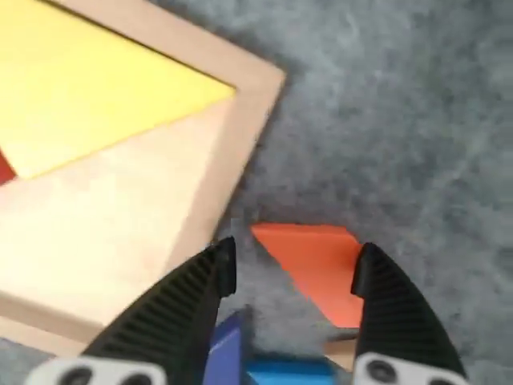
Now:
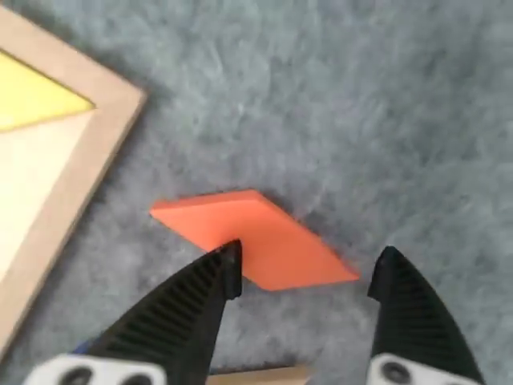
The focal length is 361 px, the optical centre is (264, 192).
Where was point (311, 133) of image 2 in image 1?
[452, 94]
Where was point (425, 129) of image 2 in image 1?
out of view
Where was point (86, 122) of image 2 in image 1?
[228, 106]
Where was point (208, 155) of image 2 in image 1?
[341, 127]
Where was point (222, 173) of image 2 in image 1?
[355, 145]
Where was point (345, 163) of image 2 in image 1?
[489, 123]
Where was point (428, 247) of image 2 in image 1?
out of view
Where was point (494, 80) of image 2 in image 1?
out of view
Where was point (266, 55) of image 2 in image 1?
[406, 13]
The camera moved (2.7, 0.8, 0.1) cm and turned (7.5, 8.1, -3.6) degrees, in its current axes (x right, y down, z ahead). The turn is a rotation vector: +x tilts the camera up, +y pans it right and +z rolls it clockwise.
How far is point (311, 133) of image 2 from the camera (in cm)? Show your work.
Same point in image 1: (452, 94)
Lens distortion: small
Corrected for the turn = (452, 94) rotated by (-7.5, -8.1, 3.6) degrees = (391, 157)
Parallax in x = 391 − 311 = 80 px
Pixels from centre = 391 − 264 = 127 px
Depth = (focal length × move right − pixels from centre × move ahead) ÷ parallax = (361 × 2.7 − 127 × 0.1) ÷ 80 = (974.7 − 12.7) ÷ 80 = 962 ÷ 80 = 12.0 cm
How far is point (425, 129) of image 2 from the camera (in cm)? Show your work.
Same point in image 1: out of view, so can't triangulate
Depth ≈ 12.7 cm
